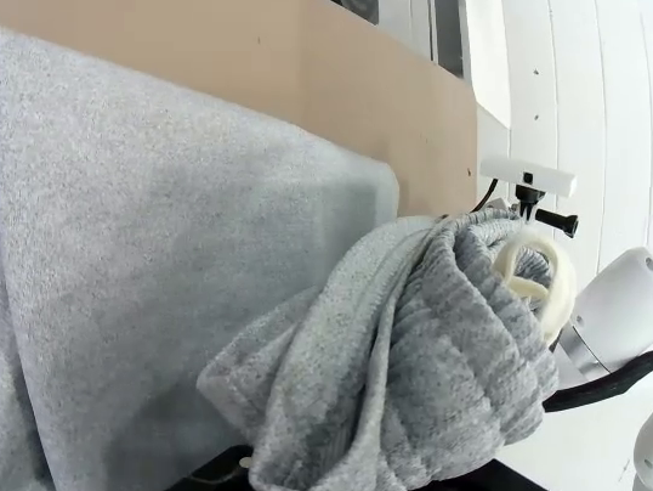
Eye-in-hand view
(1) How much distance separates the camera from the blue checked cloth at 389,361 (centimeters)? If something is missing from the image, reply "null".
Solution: null
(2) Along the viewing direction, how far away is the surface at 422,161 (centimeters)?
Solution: Somewhere near 43.7 cm.
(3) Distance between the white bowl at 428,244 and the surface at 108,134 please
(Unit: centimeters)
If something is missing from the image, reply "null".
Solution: null
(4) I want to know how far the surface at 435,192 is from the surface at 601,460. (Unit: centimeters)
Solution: Approximately 179.8 cm.
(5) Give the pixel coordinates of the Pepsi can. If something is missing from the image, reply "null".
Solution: null
